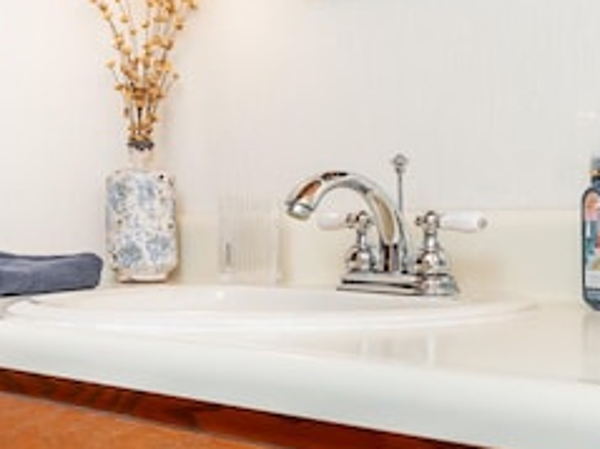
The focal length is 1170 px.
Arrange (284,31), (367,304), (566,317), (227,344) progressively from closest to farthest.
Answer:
(227,344), (566,317), (367,304), (284,31)

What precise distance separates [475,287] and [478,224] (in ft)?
0.50

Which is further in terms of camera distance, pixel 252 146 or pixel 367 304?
pixel 252 146

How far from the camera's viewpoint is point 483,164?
4.46 feet

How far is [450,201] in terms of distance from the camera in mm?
1393

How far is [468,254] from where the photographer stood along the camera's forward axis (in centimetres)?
135

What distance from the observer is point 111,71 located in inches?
69.8

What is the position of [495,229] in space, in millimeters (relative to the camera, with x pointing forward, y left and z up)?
(1323, -224, -6)

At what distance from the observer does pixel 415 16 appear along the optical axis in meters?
1.43

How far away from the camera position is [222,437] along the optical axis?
0.79 meters

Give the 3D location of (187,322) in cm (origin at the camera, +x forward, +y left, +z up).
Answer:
(97, 9, -8)

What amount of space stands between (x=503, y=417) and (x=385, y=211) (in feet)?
2.50

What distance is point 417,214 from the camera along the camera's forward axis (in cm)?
142

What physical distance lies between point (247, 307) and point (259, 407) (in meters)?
0.70

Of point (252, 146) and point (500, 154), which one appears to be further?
point (252, 146)

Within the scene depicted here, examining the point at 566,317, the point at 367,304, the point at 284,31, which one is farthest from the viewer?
the point at 284,31

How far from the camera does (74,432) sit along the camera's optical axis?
3.01 ft

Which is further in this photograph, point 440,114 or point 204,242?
point 204,242

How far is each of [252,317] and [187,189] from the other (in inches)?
32.3

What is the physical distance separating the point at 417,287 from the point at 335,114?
1.21 ft

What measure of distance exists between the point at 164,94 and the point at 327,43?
33 centimetres

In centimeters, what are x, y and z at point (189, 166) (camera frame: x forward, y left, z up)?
(178, 17, 9)

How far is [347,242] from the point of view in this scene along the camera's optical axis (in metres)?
1.52
